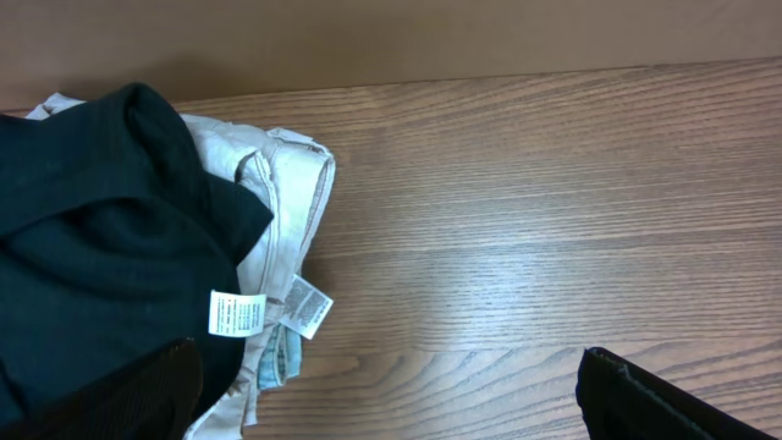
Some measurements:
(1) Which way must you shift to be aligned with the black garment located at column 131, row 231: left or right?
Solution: Left
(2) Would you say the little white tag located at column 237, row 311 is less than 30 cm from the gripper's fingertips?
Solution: Yes
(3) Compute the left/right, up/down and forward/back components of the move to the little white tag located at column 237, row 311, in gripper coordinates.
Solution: Left by 9.2 cm, down by 8.0 cm, forward by 11.7 cm
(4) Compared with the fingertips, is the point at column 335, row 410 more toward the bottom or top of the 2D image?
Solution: Bottom
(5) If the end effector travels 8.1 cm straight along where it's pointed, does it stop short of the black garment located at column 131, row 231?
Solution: Yes
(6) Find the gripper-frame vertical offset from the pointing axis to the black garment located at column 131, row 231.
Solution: Down by 3.1 cm
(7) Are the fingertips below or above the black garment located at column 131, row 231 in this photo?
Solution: Below
